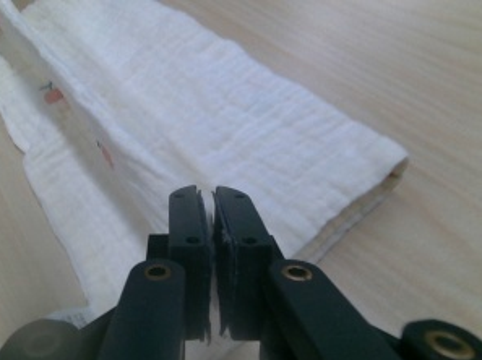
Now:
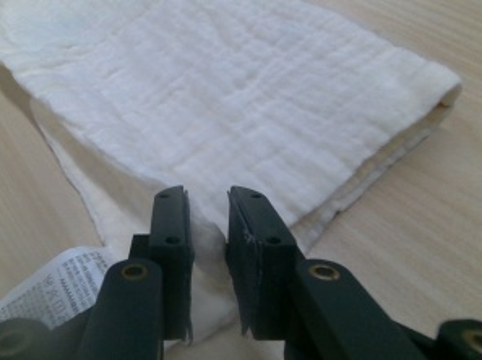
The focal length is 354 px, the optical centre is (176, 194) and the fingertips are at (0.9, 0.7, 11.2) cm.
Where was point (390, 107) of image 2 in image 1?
[350, 174]
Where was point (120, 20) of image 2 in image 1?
[109, 82]
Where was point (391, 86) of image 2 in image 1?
[350, 154]
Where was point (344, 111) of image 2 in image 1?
[310, 174]
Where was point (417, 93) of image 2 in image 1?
[373, 162]
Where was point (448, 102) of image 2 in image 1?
[398, 173]
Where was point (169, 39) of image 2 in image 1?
[153, 103]
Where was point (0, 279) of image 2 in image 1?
out of view
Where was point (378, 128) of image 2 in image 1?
[340, 192]
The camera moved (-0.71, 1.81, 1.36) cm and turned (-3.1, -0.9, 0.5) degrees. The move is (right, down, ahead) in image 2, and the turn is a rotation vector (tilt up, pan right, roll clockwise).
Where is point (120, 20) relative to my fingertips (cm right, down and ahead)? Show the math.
Match in image 1: (109, 82)
Lens distortion: small
Corrected for the turn = (109, 82) rotated by (3.1, 0.9, -0.5) degrees = (112, 61)
Disparity in y = 61 − 20 = 41 px
Pixels from centre = 61 − 194 = -133 px
Depth = (focal length × move down − pixels from centre × move ahead) ÷ disparity = (354 × 1.81 − (-133) × 1.36) ÷ 41 = (640.74 − (-180.88)) ÷ 41 = 821.62 ÷ 41 = 20.0 cm
Right of the camera = (x − centre x) × depth ÷ focal length = (120 − 176) × 20.0 ÷ 354 = -3.2 cm
Down from the camera = (y − centre y) × depth ÷ focal length = (20 − 194) × 20.0 ÷ 354 = -9.8 cm
From the fingertips = (right, down, depth) − fingertips = (-3.2, -9.8, 20.0) − (0.9, 0.7, 11.2) = (-4.1, -10.5, 8.8) cm
Between the fingers? no
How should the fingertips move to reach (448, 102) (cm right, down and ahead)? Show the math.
Match in image 1: (398, 173)
Lens distortion: small
Corrected for the turn = (398, 173) rotated by (3.1, 0.9, -0.5) degrees = (407, 151)
Disparity in y = 151 − 102 = 49 px
Pixels from centre = 151 − 194 = -43 px
Depth = (focal length × move down − pixels from centre × move ahead) ÷ disparity = (354 × 1.81 − (-43) × 1.36) ÷ 49 = (640.74 − (-58.48)) ÷ 49 = 699.22 ÷ 49 = 14.3 cm
Right of the camera = (x − centre x) × depth ÷ focal length = (448 − 176) × 14.3 ÷ 354 = 11.0 cm
Down from the camera = (y − centre y) × depth ÷ focal length = (102 − 194) × 14.3 ÷ 354 = -3.7 cm
From the fingertips = (right, down, depth) − fingertips = (11.0, -3.7, 14.3) − (0.9, 0.7, 11.2) = (10.1, -4.4, 3.1) cm
Between the fingers? no
